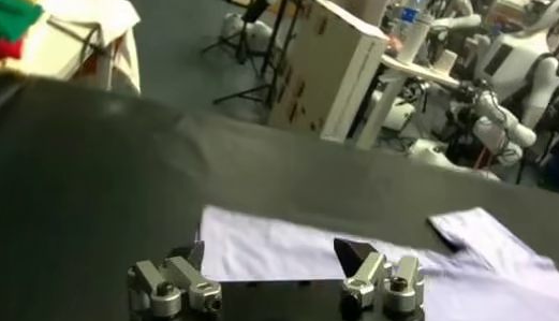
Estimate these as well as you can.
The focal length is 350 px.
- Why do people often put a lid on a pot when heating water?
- A lid keeps the heat in, so the water boils sooner and less energy is used.
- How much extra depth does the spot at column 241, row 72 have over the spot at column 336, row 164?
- About 2.6 metres
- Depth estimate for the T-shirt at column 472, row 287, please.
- About 0.4 metres
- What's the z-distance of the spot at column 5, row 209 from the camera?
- About 0.3 metres
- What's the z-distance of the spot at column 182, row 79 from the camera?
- About 2.6 metres
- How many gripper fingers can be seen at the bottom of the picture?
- There are two gripper fingers.
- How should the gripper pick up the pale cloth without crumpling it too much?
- Pinch it lightly by an edge or corner and lift it slowly so the rest hangs freely.
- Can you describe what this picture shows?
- A two-fingered gripper is held over a dark surface with a pale lilac garment lying on it, and behind it is a cluttered room with a tall box, a small table holding cups, and white robotic equipment.
